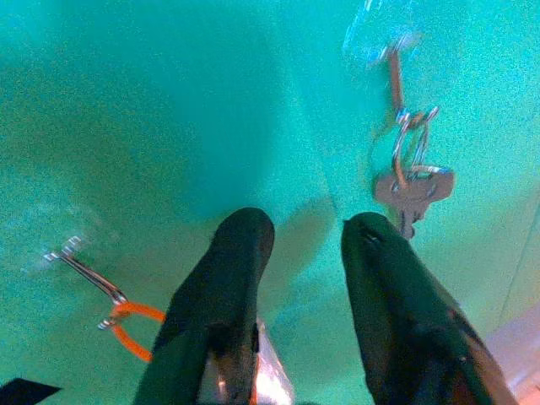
I'd like the distance from the camera to the small wall hook at pixel (394, 63). Tell me briefly.
Answer: Its depth is about 9.5 cm.
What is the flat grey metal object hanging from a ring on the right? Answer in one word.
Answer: Key
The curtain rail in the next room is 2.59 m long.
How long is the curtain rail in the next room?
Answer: The curtain rail is 2.59 m long.
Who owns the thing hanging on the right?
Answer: Can't tell from the photo.
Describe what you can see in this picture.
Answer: Two dark gripper fingers reach in from the bottom towards a teal surface. A key on a ring hangs from a small metal hook at the upper right, and something orange hangs from another metal hook at the lower left.
